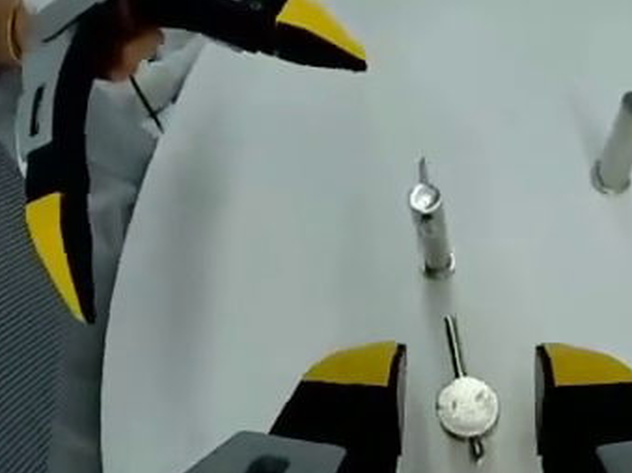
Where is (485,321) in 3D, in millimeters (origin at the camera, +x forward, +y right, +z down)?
(179, 80, 44)

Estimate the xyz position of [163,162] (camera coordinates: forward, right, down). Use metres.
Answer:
(0.323, -0.137, -0.056)

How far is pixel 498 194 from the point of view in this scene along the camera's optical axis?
20.8 centimetres

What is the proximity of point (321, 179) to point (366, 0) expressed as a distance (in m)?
0.24

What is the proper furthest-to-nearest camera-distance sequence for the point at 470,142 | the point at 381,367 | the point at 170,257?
the point at 170,257 > the point at 470,142 > the point at 381,367

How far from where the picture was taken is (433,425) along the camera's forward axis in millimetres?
165

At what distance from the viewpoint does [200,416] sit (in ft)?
0.67

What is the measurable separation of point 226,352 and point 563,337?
7.05 inches

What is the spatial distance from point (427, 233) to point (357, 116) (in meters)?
0.14

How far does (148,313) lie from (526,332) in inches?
9.09

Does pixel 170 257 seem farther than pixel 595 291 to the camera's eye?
Yes

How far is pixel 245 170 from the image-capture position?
0.28 metres

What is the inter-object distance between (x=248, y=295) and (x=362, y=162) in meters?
0.11

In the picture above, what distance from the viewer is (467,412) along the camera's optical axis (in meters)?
0.11

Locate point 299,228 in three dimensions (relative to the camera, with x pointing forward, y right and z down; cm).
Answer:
(24.3, -1.0, -0.5)

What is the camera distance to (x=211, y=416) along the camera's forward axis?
0.667 feet

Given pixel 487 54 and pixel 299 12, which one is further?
pixel 487 54

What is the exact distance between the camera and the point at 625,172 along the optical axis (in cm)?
16.5

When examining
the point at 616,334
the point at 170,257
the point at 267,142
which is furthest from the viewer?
the point at 267,142

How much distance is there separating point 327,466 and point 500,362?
13.3cm

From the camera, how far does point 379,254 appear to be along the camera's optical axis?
217 millimetres

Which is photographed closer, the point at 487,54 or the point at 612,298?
the point at 612,298

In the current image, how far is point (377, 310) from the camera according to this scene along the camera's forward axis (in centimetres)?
20.2
